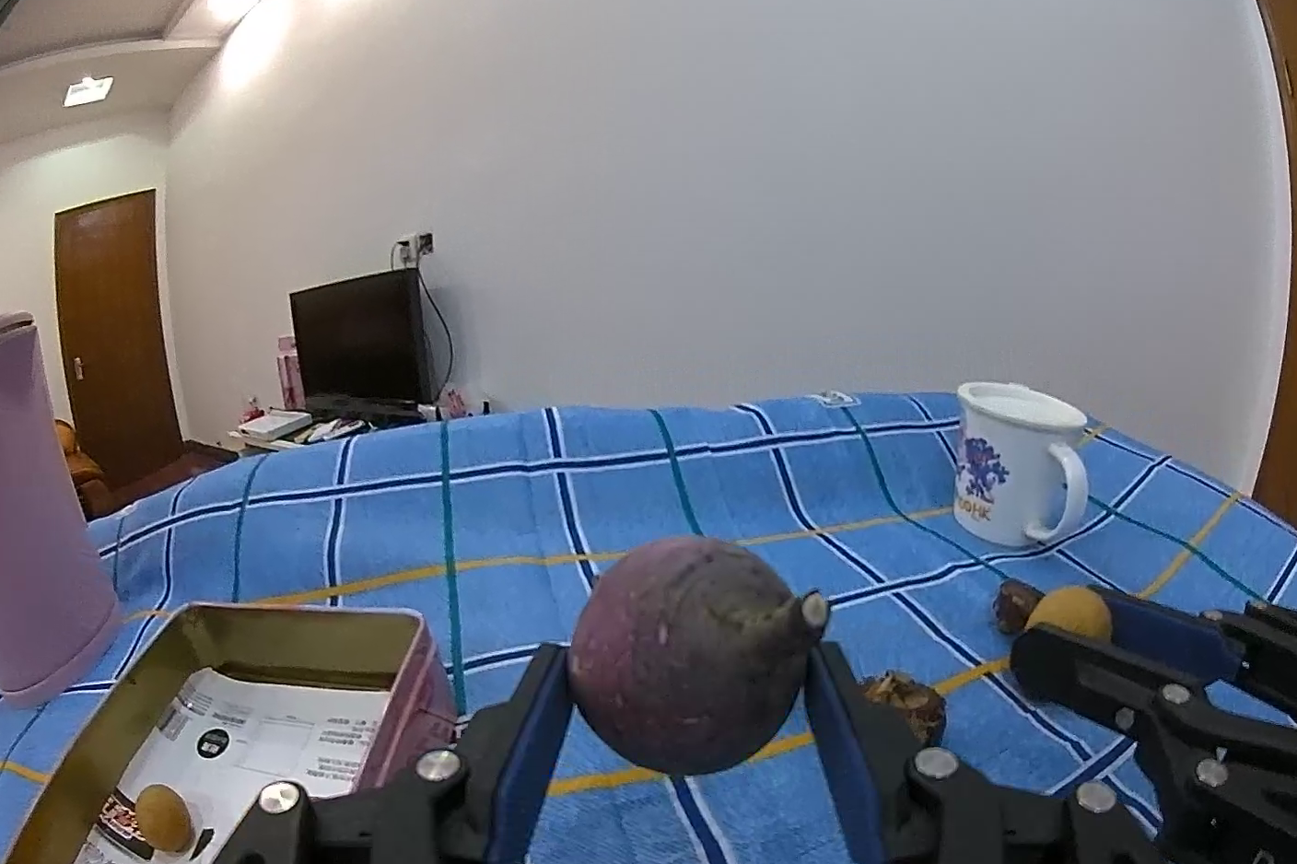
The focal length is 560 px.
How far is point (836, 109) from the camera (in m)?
1.003
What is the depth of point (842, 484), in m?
0.401
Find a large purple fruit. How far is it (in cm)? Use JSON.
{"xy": [691, 641], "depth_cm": 9.7}
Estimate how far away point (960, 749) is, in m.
0.191
